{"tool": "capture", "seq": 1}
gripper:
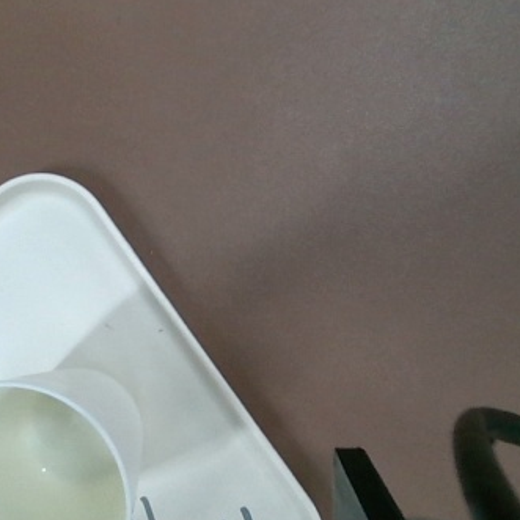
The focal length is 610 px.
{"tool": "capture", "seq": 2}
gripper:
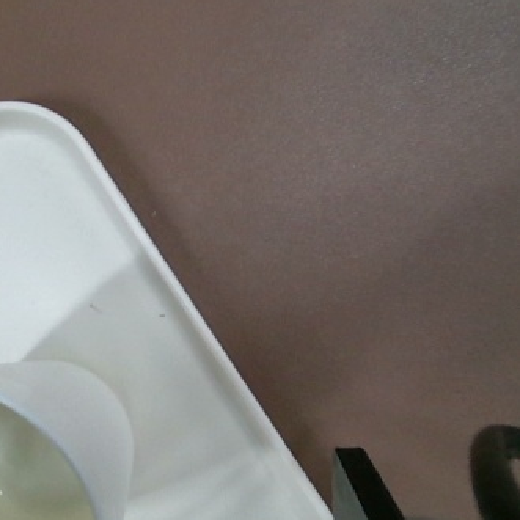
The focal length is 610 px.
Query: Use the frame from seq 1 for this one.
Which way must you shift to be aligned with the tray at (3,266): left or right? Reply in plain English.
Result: Left, I think.
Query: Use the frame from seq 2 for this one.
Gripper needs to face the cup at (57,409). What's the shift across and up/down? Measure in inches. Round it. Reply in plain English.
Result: Needs 1 in to the left and 1 in up to point at the cup at (57,409).
